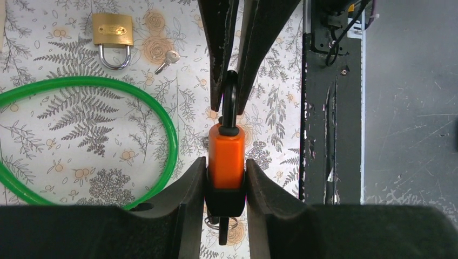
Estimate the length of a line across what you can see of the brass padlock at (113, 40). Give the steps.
Actual size ~ 4.7 cm
Endpoints: (94, 42), (132, 40)
Size in the image = sqrt((132 - 94)**2 + (42 - 40)**2) = 38 px
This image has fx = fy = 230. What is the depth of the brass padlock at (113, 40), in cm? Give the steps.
Distance = focal length * actual size / size in the image = 230 * 4.7 / 38 = 28.4 cm
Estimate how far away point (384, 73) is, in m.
0.45
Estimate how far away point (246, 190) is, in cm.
11.9
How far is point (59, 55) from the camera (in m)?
0.29
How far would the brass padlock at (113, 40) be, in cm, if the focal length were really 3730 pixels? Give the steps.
Distance = focal length * actual size / size in the image = 3730 * 4.7 / 38 = 461.3 cm
